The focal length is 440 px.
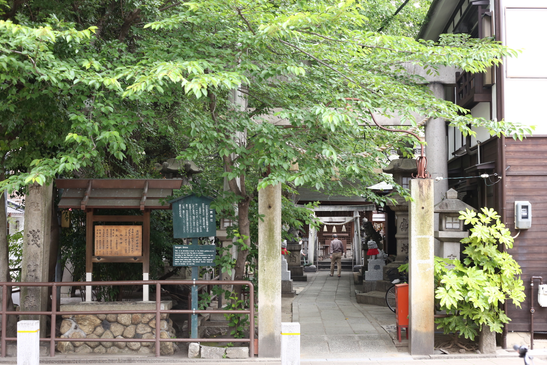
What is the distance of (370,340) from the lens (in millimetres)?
8789

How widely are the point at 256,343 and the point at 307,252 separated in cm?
1744

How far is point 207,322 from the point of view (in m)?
9.87

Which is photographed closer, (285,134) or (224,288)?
(285,134)

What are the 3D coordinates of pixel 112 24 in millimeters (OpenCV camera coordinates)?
(-3422, -3353, 9430)

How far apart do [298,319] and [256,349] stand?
337cm

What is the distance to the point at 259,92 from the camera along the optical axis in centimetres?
839

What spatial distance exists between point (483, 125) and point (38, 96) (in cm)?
757

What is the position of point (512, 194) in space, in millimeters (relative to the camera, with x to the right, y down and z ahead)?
(4530, 220, 8383)

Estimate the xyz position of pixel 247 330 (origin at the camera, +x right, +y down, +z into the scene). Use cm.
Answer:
(-49, 283, 845)

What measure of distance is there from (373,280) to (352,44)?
923 cm

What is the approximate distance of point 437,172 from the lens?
11195 millimetres

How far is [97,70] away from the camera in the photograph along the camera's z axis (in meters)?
6.32

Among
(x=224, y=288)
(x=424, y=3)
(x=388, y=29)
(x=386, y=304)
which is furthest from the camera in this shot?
(x=424, y=3)

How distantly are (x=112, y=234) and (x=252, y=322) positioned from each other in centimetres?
309

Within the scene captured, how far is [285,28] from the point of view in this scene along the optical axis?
19.1ft

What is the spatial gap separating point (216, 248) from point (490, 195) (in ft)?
18.9

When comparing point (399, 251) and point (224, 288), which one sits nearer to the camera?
point (224, 288)

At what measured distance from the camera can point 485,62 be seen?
7.31 meters

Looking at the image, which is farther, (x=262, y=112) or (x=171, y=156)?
(x=171, y=156)

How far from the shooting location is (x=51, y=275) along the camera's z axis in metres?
9.40

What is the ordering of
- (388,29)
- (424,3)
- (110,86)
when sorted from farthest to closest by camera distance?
1. (424,3)
2. (388,29)
3. (110,86)

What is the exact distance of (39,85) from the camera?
7.01 meters
